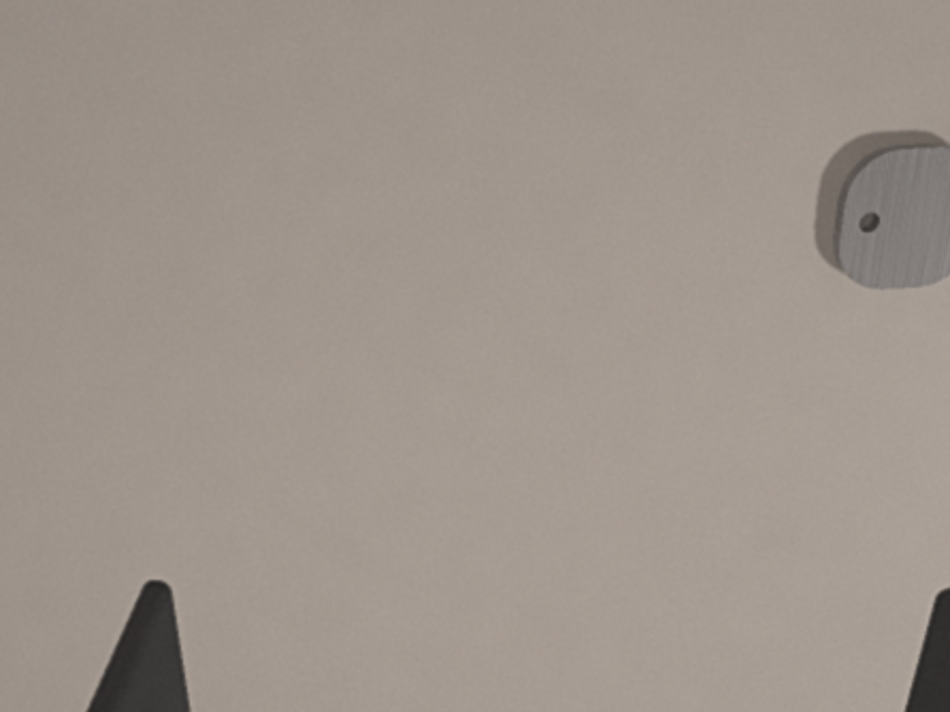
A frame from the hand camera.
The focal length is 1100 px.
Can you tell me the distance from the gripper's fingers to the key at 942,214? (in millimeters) 135 millimeters.
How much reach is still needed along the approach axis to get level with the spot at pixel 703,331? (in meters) 0.106 meters.
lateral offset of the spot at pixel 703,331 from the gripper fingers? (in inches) Right by 1.5 inches.
